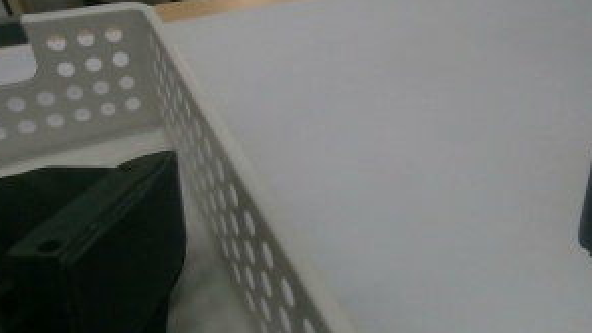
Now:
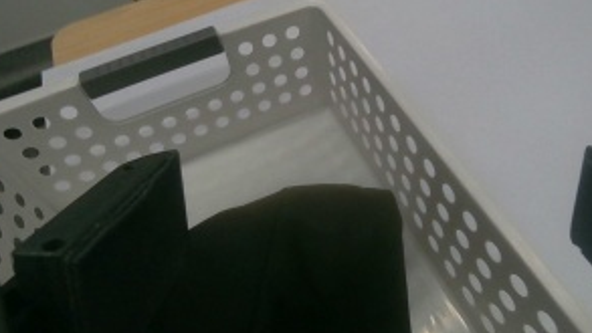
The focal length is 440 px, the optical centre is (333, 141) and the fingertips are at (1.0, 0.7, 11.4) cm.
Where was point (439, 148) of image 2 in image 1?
[228, 145]
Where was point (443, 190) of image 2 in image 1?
[231, 193]
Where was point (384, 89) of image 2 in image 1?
[190, 93]
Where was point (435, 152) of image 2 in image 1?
[223, 149]
